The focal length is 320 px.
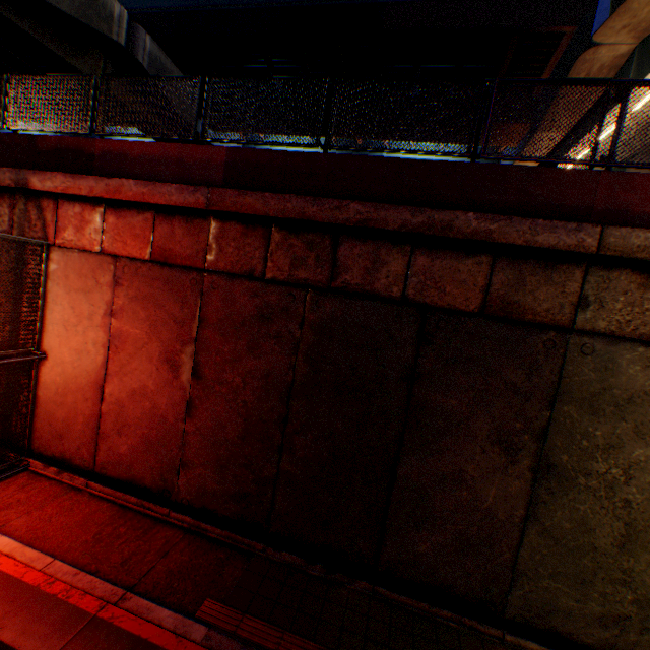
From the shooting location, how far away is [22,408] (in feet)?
22.9

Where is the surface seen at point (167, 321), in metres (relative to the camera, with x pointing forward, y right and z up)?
(6.32, -3.07, 0.07)

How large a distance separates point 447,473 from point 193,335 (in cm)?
507

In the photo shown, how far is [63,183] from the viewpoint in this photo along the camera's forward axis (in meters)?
6.51

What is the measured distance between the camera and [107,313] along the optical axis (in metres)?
6.67

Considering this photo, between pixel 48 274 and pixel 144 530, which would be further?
pixel 48 274

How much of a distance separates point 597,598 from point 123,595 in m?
6.93

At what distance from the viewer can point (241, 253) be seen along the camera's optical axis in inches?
230

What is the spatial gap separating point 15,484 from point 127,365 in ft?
10.8

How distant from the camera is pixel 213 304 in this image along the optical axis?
605 centimetres

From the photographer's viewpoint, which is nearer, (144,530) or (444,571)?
(444,571)

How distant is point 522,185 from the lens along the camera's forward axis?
16.1 feet

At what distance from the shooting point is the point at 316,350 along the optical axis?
18.5 feet

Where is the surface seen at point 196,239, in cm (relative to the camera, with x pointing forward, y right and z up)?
(604, -239, 160)

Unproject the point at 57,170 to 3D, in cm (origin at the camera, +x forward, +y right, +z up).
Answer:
(700, -576, 333)

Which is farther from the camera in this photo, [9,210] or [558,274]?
[9,210]

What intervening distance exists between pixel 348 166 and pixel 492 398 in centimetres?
443

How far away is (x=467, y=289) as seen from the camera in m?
4.97

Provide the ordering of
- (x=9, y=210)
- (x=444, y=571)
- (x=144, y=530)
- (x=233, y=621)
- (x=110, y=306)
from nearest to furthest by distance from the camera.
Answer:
(x=233, y=621)
(x=444, y=571)
(x=144, y=530)
(x=110, y=306)
(x=9, y=210)

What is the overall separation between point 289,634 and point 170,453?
3672mm

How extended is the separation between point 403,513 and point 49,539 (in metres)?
5.95

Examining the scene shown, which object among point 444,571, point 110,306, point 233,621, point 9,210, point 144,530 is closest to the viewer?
point 233,621

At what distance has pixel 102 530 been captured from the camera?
5812mm
